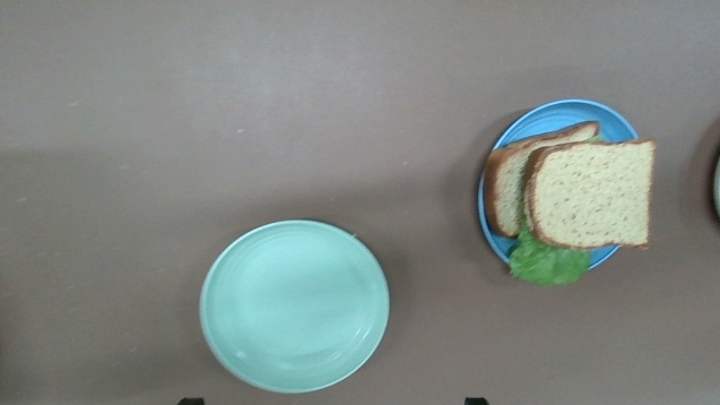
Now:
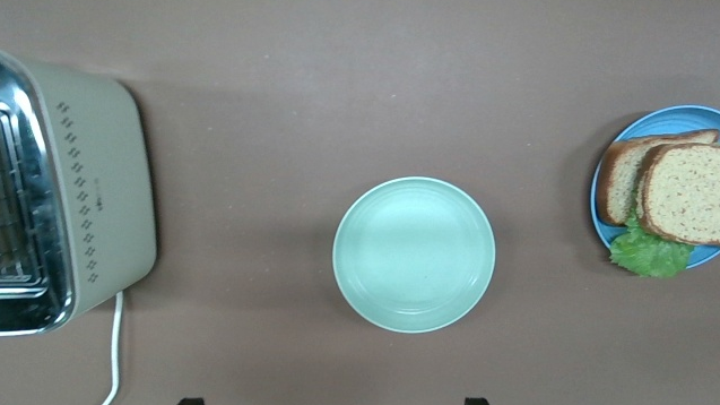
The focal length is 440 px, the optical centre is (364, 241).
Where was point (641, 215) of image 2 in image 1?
[531, 228]
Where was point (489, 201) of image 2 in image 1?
[373, 232]
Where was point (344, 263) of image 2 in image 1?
[220, 328]
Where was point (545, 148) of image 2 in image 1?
[423, 164]
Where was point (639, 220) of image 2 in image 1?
[530, 233]
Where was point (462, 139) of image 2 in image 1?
[330, 168]
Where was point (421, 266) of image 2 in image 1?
[310, 315]
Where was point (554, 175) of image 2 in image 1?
[438, 192]
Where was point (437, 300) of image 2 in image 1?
[336, 347]
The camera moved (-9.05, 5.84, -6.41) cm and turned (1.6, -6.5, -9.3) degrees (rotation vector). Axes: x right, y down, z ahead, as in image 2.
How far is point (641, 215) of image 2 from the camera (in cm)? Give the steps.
Same point in image 1: (531, 228)
Lens distortion: small
Without the rotation = (531, 228) rotated by (-1.6, 6.5, 9.3) degrees = (590, 273)
Shift in y = 273 - 215 = 58 px
Pixels from centre = 273 - 241 = 32 px
Depth = (focal length * move down - pixels from centre * move ahead) / shift = (440 * 5.84 - 32 * (-6.41)) / 58 = (2569.6 - (-205.12)) / 58 = 2774.72 / 58 = 47.8 cm
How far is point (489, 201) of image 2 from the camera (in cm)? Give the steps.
Same point in image 1: (373, 232)
Lens distortion: small
Without the rotation = (373, 232) rotated by (-1.6, 6.5, 9.3) degrees = (423, 250)
Shift in x = 423 - 489 = -66 px
Pixels from centre = 423 - 364 = 59 px
Depth = (focal length * move right - pixels from centre * move ahead) / shift = (440 * (-9.05) - 59 * (-6.41)) / (-66) = (-3982 - (-378.19)) / (-66) = -3603.81 / (-66) = 54.6 cm
